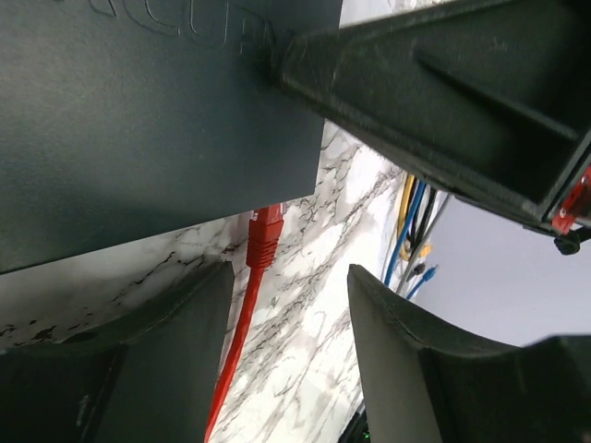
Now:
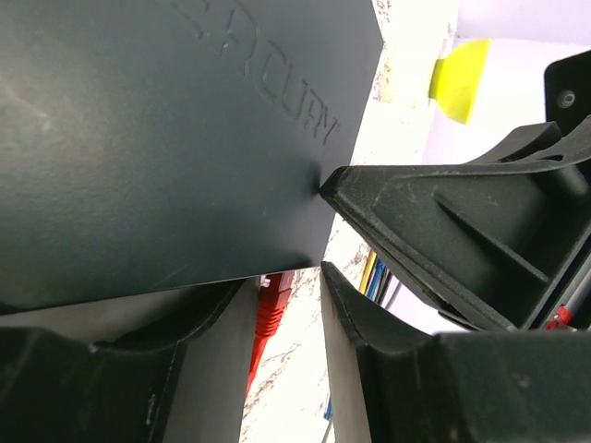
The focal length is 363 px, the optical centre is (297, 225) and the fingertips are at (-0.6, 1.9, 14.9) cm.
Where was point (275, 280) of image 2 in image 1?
[262, 214]
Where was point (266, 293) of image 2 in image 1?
[255, 226]
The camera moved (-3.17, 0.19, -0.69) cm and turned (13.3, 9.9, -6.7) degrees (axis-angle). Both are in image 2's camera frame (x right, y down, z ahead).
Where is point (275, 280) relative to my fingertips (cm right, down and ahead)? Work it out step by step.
Match in image 1: (262, 214)
Lens distortion: small
Without the rotation = (262, 214) rotated by (-13.3, -9.9, 6.7) degrees = (192, 292)
Shift in x = 192 − 275 = -83 px
Pixels from centre = 192 − 297 = -105 px
Depth = (focal length × move right − pixels from centre × move ahead) / shift = (363 × (-3.17) − (-105) × (-0.69)) / (-83) = (-1150.71 − 72.45) / (-83) = -1223.16 / (-83) = 14.7 cm
Right of the camera = (x − centre x) × depth / focal length = (275 − 297) × 14.7 / 363 = -0.9 cm
Down from the camera = (y − centre y) × depth / focal length = (280 − 225) × 14.7 / 363 = 2.2 cm
Offset = (right, down, depth) − fingertips = (-0.9, 2.2, 14.7) − (-0.6, 1.9, 14.9) = (-0.3, 0.3, -0.2) cm
Would the fingertips close on that exact spot? yes
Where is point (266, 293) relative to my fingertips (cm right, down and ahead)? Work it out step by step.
Match in image 1: (255, 226)
Lens distortion: small
Without the rotation = (255, 226) rotated by (-13.3, -9.9, 6.7) degrees = (182, 304)
Shift in x = 182 − 266 = -84 px
Pixels from centre = 182 − 297 = -115 px
Depth = (focal length × move right − pixels from centre × move ahead) / shift = (363 × (-3.17) − (-115) × (-0.69)) / (-84) = (-1150.71 − 79.35) / (-84) = -1230.06 / (-84) = 14.6 cm
Right of the camera = (x − centre x) × depth / focal length = (266 − 297) × 14.6 / 363 = -1.2 cm
Down from the camera = (y − centre y) × depth / focal length = (293 − 225) × 14.6 / 363 = 2.7 cm
Offset = (right, down, depth) − fingertips = (-1.2, 2.7, 14.6) − (-0.6, 1.9, 14.9) = (-0.6, 0.8, -0.3) cm
Would the fingertips close on that exact spot? yes
